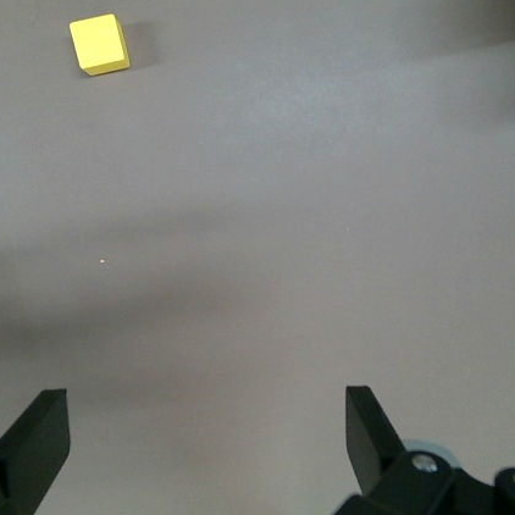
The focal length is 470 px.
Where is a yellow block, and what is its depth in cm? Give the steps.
Pixel: (98, 38)
Opposite edges: (76, 50), (124, 39)
Span in pixels = √((124 − 76)² + (50 − 39)²) = 49 px
Actual span ≈ 5.3 cm
Depth = focal length × actual span ÷ span in pixels = 470 × 5.3 ÷ 49 = 50.8 cm
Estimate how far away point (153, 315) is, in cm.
59.4
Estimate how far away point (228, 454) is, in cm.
61.8
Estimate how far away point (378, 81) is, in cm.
55.8
